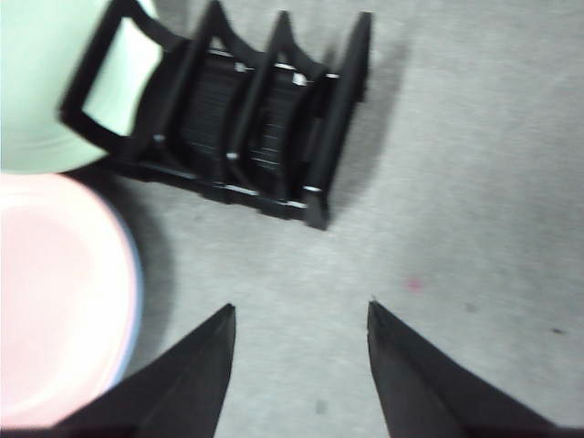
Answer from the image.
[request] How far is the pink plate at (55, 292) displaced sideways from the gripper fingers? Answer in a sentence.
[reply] Seen from the wrist camera, the pink plate at (55, 292) is offset from the fingertips by 17.5cm to the left.
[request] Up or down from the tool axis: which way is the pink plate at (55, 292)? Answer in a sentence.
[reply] In the end effector's frame, pointing straight at the pink plate at (55, 292) requires the gripper to move down.
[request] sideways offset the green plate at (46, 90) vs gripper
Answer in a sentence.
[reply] To be in line with the green plate at (46, 90), the fingertips should slide 18.6cm to the left.
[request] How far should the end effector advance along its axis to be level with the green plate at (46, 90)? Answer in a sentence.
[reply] Counting only the direction the gripper points, the green plate at (46, 90) is ahead of the jaw tips by 21.2cm.
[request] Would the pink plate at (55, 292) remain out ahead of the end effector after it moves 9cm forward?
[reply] Yep
